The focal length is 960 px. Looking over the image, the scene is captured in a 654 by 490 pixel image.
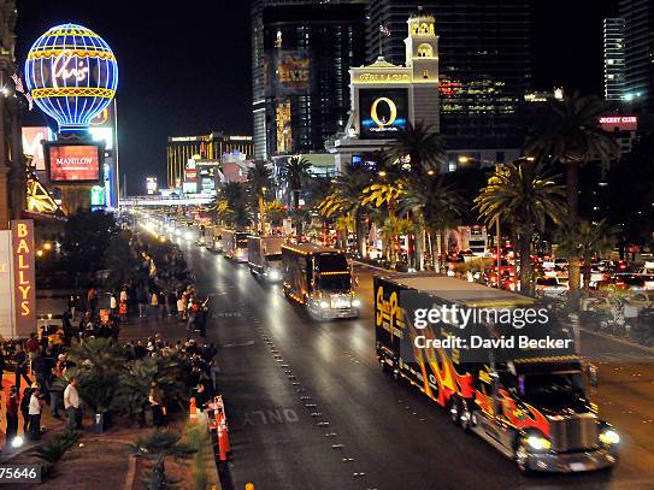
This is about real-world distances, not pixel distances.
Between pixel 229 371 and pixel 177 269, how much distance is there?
121 feet

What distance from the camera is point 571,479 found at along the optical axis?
63.6ft

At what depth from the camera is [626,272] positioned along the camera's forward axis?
6555 cm

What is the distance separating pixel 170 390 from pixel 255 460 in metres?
5.02

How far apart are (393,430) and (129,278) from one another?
35923 mm

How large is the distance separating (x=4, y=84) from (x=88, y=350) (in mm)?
29884

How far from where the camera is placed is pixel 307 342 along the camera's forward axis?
39131 millimetres

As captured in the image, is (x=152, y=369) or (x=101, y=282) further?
(x=101, y=282)

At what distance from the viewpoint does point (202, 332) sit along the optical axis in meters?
42.1

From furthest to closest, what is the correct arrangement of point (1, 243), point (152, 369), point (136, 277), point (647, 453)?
1. point (136, 277)
2. point (1, 243)
3. point (152, 369)
4. point (647, 453)

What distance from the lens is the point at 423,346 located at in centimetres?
2587

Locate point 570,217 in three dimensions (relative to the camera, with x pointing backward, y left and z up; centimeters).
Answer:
(-5191, -1324, 151)

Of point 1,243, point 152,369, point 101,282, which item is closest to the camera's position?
point 152,369

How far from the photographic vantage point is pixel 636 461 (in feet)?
66.8

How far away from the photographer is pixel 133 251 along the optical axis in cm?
7454

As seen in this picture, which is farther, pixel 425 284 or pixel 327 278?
pixel 327 278

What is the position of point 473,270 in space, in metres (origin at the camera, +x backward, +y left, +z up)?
(-64.00, -9.85, -1.70)

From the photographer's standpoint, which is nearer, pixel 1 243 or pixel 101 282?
pixel 1 243

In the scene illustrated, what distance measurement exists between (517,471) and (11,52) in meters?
50.8

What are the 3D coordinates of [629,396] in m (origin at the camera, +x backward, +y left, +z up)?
(-27.03, -8.57, -4.30)

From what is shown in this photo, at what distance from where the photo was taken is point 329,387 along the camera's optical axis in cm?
2969

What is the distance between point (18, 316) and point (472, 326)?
2139 cm

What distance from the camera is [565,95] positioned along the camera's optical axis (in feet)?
177
